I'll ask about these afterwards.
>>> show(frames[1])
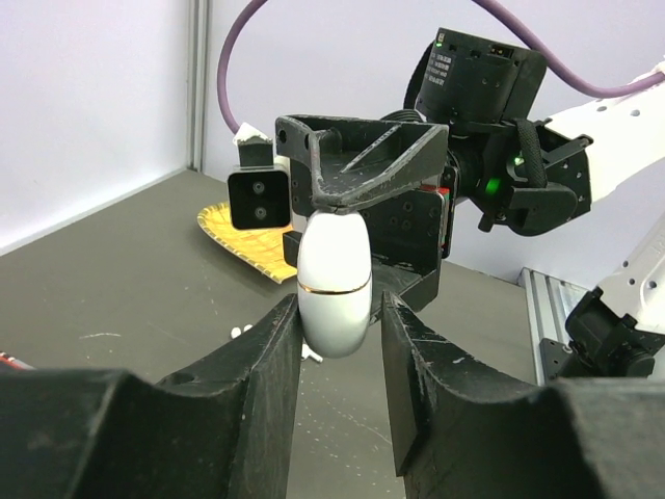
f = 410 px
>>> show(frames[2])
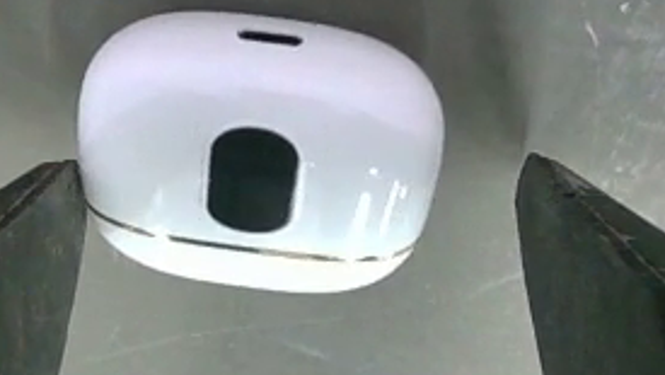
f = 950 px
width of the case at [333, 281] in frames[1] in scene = 2.2 centimetres.
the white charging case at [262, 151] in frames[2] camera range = 12.8 centimetres.
